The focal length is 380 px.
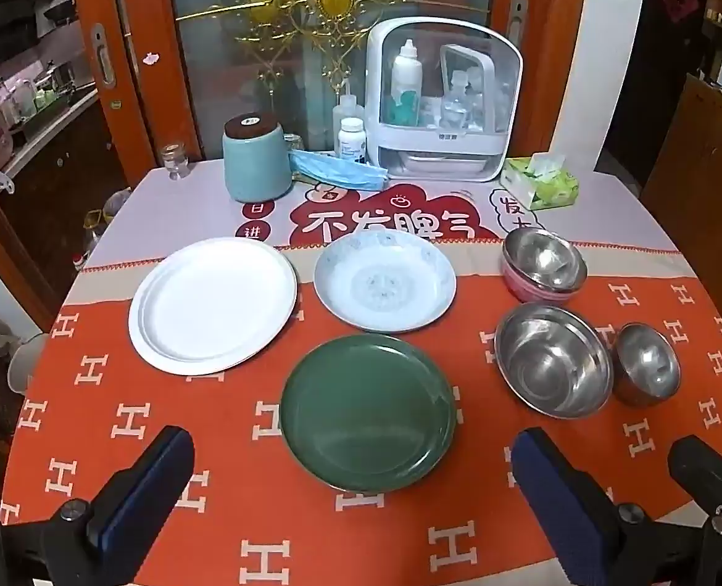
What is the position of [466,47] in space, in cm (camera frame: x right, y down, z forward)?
(18.4, -43.0, 54.3)

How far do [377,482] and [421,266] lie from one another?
0.954ft

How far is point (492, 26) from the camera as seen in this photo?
0.583m

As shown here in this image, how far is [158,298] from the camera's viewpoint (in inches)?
18.64

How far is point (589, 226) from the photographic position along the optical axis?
2.056ft

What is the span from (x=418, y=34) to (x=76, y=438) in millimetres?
764

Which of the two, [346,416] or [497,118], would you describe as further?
[497,118]

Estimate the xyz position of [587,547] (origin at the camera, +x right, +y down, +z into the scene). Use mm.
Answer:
(51, 54, 58)

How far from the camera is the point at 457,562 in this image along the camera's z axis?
275 millimetres

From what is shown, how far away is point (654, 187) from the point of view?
178.2 centimetres

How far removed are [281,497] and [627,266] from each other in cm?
65.3

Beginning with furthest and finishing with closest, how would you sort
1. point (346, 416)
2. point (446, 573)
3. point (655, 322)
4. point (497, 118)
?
1. point (497, 118)
2. point (655, 322)
3. point (346, 416)
4. point (446, 573)

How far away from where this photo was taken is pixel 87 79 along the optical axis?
1445 millimetres

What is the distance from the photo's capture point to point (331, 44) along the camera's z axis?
0.617 metres

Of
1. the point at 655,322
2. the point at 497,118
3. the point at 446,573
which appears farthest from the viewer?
the point at 497,118

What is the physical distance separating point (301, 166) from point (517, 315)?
448mm

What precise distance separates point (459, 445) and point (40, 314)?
4.735ft

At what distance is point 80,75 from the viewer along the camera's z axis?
4.559 feet

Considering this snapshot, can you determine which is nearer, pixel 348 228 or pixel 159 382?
pixel 159 382

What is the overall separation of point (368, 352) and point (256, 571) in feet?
0.849

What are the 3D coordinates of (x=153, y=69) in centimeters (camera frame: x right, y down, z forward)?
(-40.6, -45.9, 58.0)

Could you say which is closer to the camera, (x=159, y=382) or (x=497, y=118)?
(x=159, y=382)

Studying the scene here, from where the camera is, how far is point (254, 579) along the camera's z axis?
258 mm
